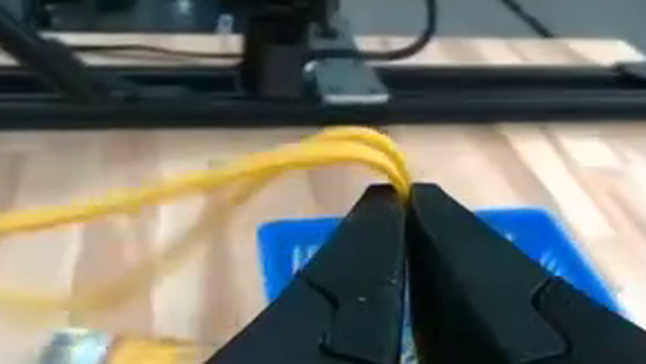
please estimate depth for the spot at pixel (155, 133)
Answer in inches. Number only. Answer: 20.9
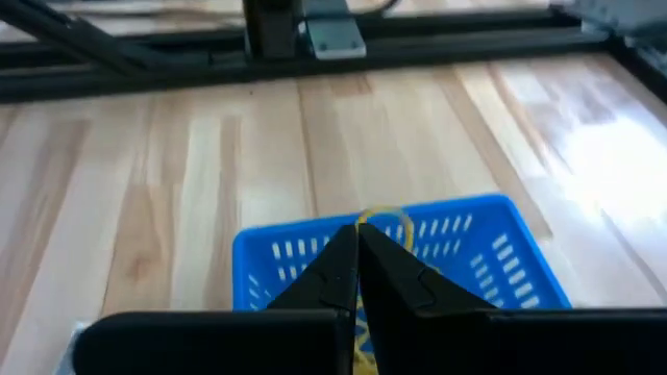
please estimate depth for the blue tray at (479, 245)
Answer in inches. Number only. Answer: 8.1
